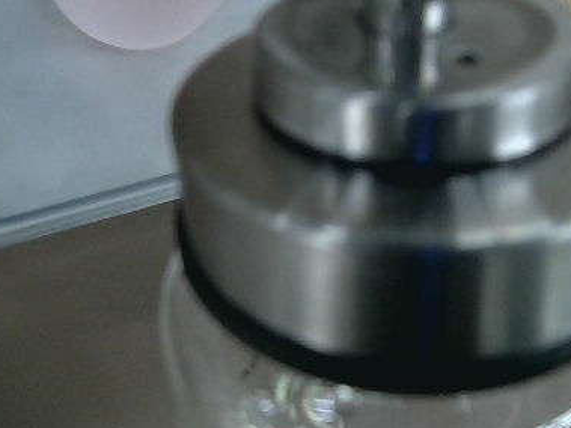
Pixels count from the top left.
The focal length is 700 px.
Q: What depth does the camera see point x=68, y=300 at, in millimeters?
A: 270 millimeters
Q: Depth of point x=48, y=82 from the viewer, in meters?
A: 0.24 meters
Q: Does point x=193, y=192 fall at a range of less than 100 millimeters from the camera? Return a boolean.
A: false
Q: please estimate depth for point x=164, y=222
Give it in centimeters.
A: 28 centimeters
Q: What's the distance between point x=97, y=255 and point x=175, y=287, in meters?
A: 0.03 meters
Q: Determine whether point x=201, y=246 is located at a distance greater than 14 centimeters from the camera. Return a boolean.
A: true
